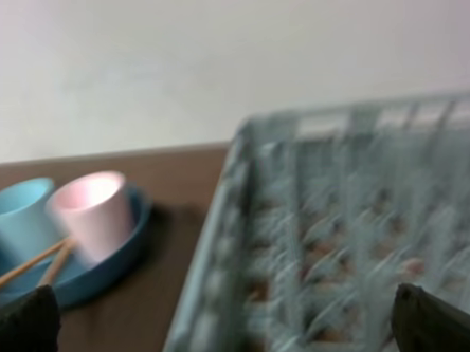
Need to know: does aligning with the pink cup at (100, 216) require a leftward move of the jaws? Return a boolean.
True
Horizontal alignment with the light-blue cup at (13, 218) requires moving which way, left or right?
left
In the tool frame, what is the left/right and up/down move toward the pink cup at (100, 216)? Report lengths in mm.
left 117; down 93
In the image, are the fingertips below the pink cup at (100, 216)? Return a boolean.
True
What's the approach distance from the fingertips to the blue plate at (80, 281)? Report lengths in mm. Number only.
177
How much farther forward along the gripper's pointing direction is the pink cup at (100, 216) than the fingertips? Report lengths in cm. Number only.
22.2
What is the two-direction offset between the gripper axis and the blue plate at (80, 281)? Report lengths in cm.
left 12.6; down 13.6
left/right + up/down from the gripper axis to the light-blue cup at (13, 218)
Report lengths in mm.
left 212; down 102
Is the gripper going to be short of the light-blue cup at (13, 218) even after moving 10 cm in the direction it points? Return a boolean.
True
